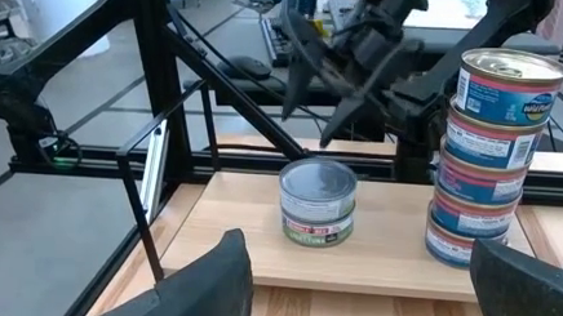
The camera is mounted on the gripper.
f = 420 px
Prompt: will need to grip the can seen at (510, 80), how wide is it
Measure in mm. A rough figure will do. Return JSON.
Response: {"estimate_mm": 79}

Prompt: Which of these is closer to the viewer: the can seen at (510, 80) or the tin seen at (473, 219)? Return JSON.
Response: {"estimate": "can"}

